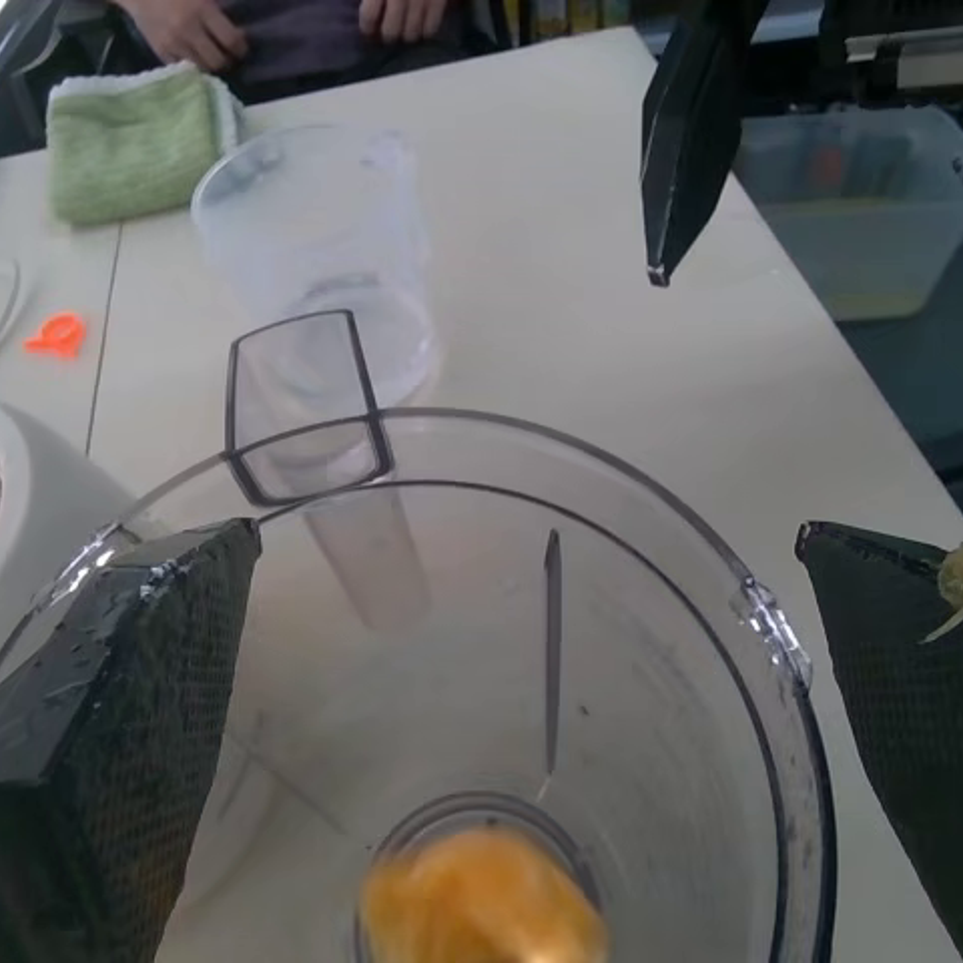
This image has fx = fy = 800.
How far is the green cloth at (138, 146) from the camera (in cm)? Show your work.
True size ≈ 11.8 cm
Endpoints: (50, 155), (220, 138)
Size in the image = √((220 − 50)² + (155 − 138)²) = 171 px
Depth = focal length × true size / size in the image = 800 × 11.8 / 171 = 55.2 cm
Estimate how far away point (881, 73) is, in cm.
17.3
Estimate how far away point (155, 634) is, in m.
0.070
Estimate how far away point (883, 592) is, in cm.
8.1
